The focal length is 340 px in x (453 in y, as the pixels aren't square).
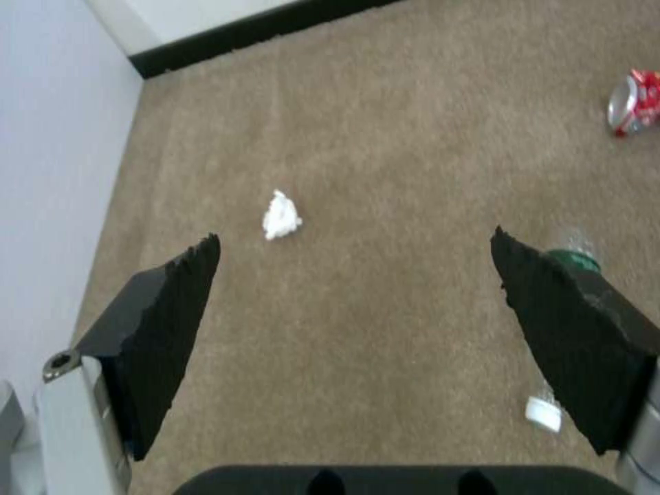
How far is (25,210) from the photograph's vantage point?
1.803 ft

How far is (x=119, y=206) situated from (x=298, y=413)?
51.2 cm

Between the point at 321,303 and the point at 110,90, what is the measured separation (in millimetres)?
603

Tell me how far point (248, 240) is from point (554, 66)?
0.56 m

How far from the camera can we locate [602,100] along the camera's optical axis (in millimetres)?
505

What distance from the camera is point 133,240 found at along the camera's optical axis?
25.83 inches

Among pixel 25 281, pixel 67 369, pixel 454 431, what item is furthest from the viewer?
pixel 25 281

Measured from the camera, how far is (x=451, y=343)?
1.477 feet

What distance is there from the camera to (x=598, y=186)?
0.46 metres

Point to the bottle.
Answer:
(575,256)

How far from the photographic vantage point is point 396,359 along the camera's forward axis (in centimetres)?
46.4

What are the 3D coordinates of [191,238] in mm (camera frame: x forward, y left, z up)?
(622, 256, 13)

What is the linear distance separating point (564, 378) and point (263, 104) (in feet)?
2.23

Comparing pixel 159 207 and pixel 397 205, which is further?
pixel 159 207

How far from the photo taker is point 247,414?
0.50 meters

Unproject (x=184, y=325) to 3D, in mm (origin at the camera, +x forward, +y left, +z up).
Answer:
(101, 44, -18)

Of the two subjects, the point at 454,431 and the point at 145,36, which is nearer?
the point at 454,431

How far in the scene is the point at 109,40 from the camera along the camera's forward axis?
0.74m
